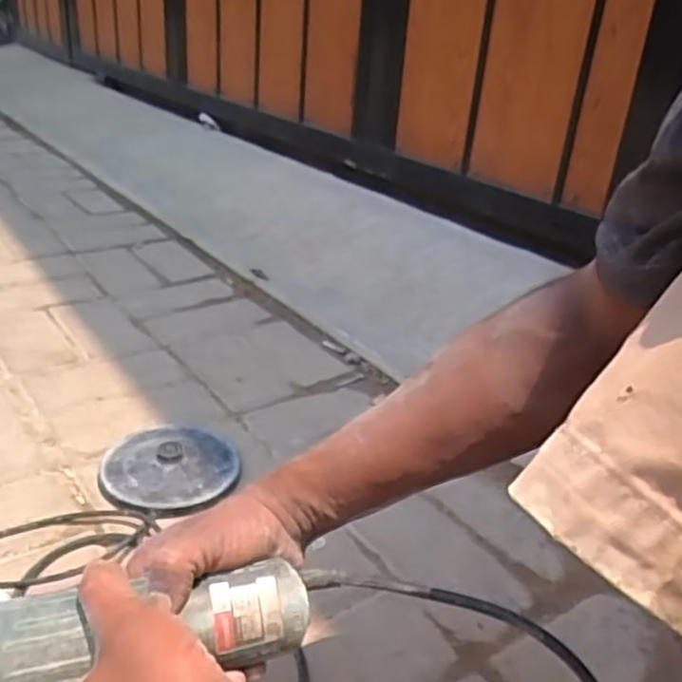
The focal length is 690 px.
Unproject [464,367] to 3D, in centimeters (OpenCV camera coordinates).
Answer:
(7.5, 1.6, 41.8)

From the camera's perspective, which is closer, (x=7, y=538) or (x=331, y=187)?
(x=7, y=538)

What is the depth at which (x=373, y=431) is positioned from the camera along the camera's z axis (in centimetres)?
42.9

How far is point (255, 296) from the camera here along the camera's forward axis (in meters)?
1.167

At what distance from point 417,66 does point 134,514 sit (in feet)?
2.852

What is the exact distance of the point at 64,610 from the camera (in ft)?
1.201

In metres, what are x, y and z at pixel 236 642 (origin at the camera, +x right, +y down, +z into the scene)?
(-0.058, 0.166, 0.377)

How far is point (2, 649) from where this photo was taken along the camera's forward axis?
1.142 ft

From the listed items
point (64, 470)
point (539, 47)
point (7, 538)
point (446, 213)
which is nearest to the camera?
point (7, 538)

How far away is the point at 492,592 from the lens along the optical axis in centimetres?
64.2

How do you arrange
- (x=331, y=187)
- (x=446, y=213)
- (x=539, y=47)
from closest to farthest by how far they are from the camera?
(x=539, y=47) < (x=446, y=213) < (x=331, y=187)

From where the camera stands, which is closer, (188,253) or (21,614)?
(21,614)

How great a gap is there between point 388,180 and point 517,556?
33.57 inches

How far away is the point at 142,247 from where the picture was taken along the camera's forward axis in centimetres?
130.7

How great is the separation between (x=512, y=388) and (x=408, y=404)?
0.210ft

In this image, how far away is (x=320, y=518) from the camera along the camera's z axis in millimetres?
433

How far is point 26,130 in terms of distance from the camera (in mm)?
2023

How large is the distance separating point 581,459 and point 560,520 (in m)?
0.021

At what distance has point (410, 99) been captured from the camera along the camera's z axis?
1.205 metres

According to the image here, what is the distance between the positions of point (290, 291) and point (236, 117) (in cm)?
77.9

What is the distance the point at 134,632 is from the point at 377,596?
0.334m

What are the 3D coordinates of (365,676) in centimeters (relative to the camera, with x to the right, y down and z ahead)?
(2.0, 27.1, 55.4)

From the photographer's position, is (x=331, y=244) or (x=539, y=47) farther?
(x=331, y=244)
